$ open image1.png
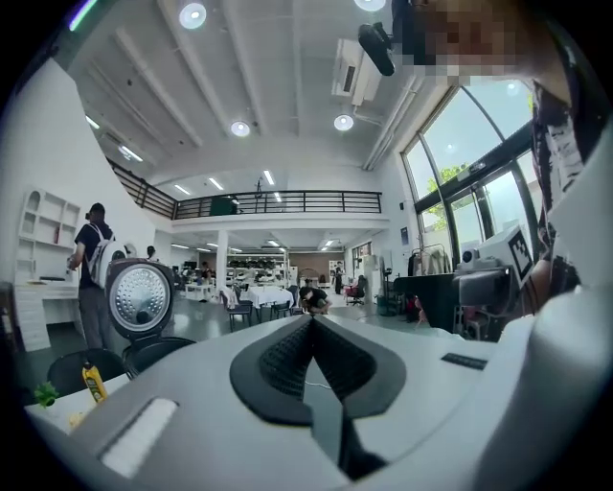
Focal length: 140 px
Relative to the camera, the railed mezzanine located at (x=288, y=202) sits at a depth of 4.63 m.
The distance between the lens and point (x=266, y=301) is 2.29 m.
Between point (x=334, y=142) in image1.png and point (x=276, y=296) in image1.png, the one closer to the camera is point (x=276, y=296) in image1.png.
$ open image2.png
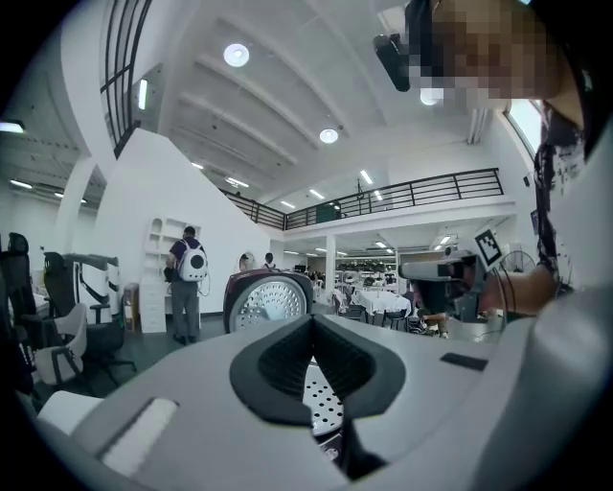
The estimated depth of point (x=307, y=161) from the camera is 6.05 m.
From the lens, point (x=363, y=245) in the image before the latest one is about 6.44 m away.
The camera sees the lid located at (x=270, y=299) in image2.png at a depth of 0.36 m.
